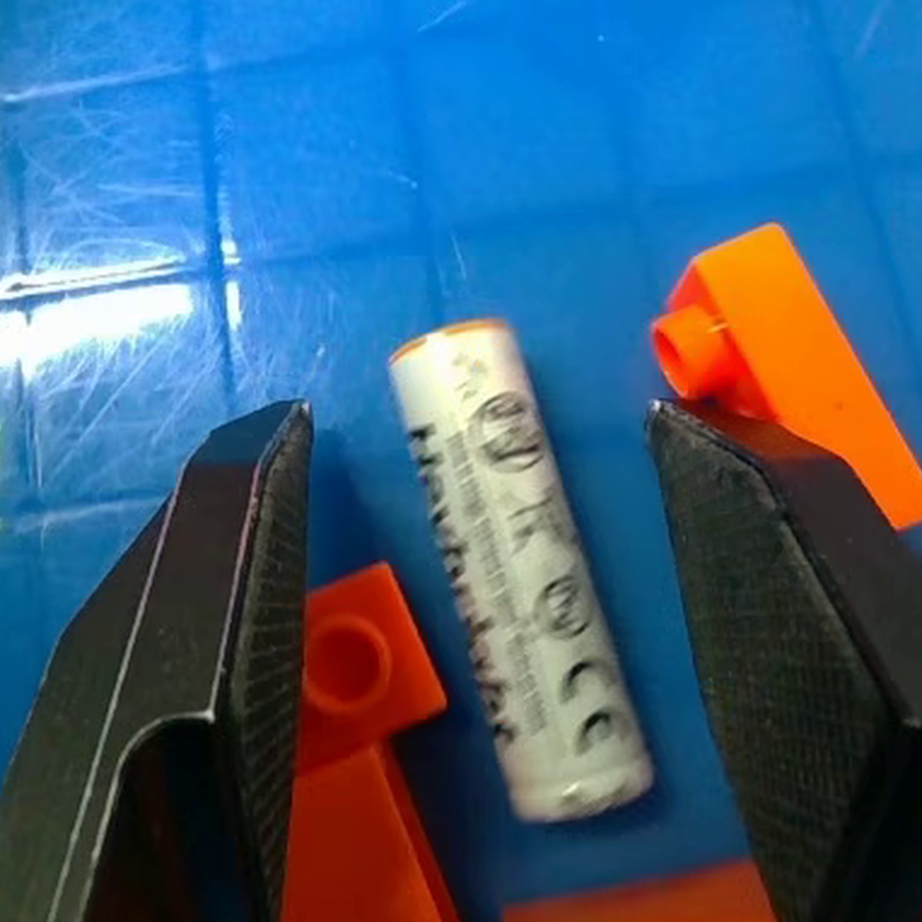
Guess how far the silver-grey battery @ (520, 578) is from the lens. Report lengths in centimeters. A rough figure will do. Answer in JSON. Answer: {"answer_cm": 10}
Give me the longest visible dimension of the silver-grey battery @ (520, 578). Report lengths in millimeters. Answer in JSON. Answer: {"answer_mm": 51}
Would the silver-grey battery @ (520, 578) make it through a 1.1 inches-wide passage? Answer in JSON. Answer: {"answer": true}
